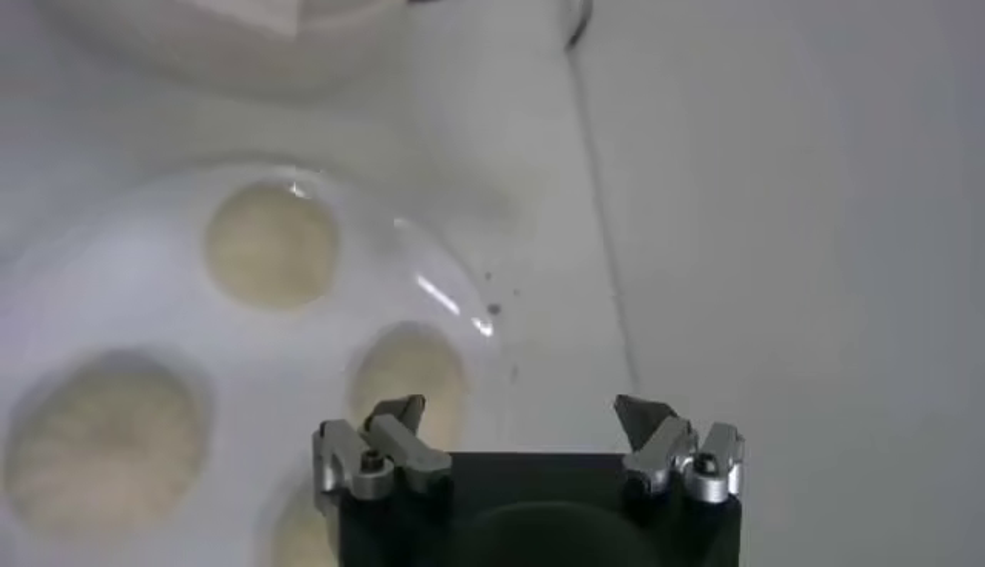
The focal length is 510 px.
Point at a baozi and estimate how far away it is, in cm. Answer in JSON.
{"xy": [273, 244], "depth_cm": 32.3}
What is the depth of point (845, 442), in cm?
33.5
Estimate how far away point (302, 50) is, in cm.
35.8
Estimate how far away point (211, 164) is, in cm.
30.3
